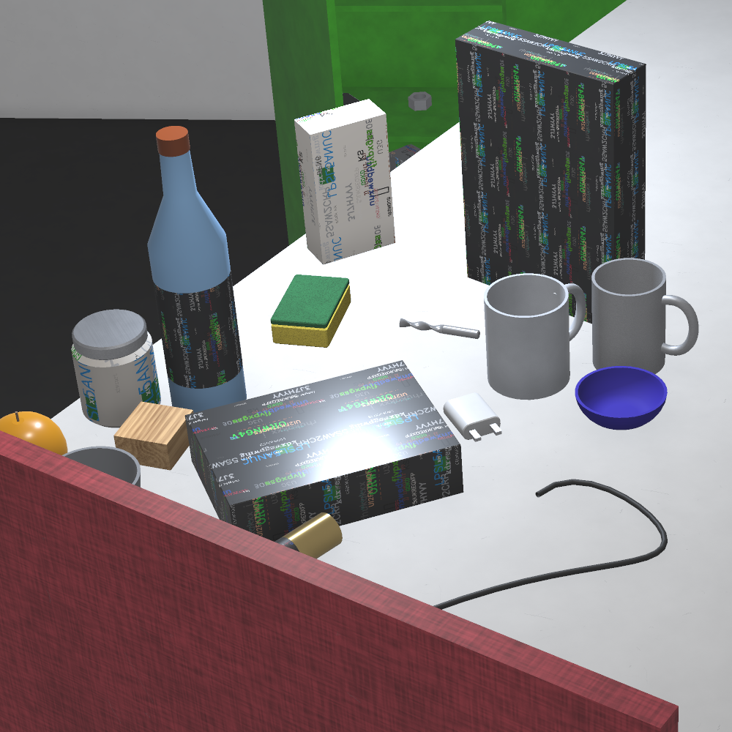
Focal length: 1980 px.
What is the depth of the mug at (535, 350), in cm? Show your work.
Physical size ≈ 12.6 cm
Edge pixels: (535, 274), (535, 399)
Size in the image = 399 − 274 = 125 px
Depth = focal length × physical size / size in the image = 1980 × 12.6 / 125 = 199.6 cm
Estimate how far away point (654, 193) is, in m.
2.29
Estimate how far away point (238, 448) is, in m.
1.83
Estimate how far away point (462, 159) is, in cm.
208.1
